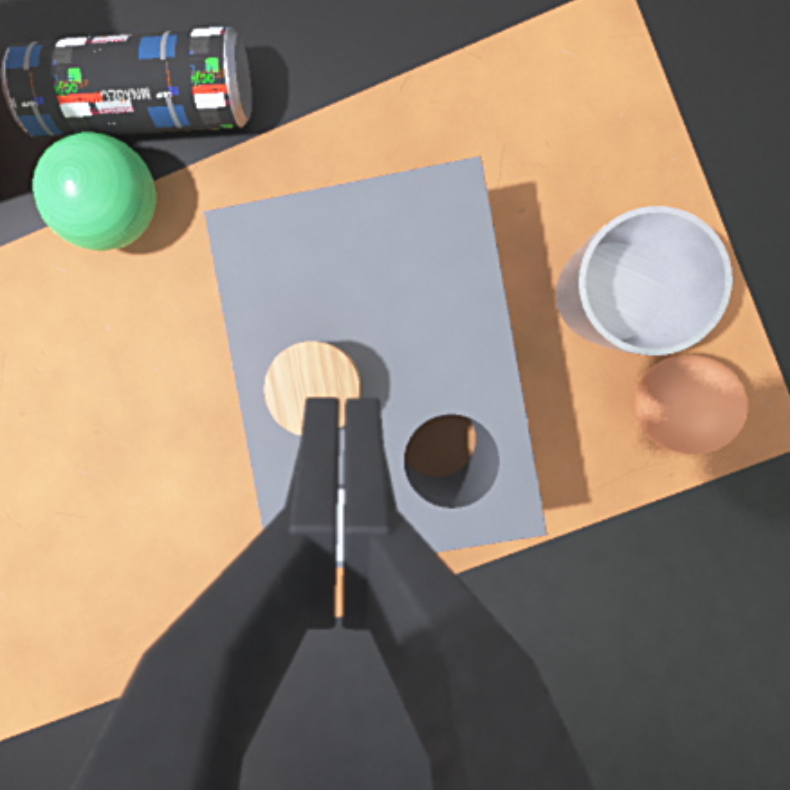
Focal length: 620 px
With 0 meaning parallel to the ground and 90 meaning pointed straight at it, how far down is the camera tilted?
86°
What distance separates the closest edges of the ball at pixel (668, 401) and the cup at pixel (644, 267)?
0.4 in
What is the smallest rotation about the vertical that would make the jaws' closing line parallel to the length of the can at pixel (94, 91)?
3°
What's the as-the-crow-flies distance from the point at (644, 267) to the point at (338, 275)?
7.6 in
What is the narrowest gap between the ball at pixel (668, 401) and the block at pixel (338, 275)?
2.8 in
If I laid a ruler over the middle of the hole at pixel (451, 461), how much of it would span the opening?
1.9 in
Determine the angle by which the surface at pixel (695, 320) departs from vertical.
4°
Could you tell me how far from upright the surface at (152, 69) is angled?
83°
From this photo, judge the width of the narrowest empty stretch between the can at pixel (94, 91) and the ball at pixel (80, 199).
0.2 in
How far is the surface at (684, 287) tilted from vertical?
6°
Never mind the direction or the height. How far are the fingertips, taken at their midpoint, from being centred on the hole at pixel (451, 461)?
2.3 in
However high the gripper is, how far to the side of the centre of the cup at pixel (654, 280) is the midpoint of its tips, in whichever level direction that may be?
6.1 in
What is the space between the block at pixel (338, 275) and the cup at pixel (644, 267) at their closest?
1.6 in
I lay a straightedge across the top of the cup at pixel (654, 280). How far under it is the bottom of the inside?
2.3 in
